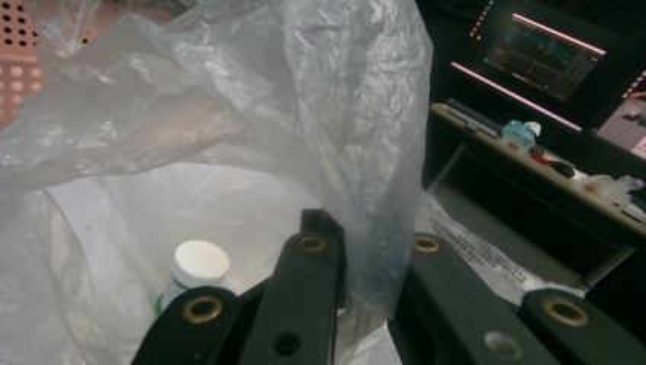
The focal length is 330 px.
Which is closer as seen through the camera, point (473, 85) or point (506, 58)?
point (506, 58)

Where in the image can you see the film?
(230, 114)

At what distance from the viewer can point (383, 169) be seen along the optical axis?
74 mm

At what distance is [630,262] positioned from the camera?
4.322 ft

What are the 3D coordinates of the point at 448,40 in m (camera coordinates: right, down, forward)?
(0.689, -0.777, 1.800)

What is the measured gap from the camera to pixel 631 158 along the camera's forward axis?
1.238m

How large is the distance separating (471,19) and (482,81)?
1.657ft

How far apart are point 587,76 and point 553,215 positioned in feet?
1.900

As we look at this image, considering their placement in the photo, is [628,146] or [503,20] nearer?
[628,146]

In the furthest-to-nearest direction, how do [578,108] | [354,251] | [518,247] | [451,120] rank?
[518,247] → [578,108] → [451,120] → [354,251]

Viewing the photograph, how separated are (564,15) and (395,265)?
1659 millimetres

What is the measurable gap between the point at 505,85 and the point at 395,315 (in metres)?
1.617

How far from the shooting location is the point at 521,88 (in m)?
1.392

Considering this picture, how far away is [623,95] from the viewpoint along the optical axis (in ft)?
4.014

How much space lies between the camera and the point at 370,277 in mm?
76

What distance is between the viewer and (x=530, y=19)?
1.333 meters

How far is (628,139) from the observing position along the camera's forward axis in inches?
48.06

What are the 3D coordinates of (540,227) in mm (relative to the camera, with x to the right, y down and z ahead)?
(986, 205, 1491)
